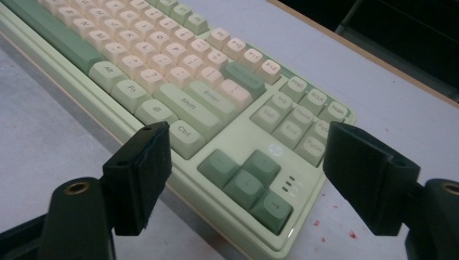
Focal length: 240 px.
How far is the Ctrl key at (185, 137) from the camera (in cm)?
14.6
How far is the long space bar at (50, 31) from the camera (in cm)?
17.7
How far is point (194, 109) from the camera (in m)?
0.155
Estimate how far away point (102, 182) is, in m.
0.067
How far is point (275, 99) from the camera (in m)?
0.180
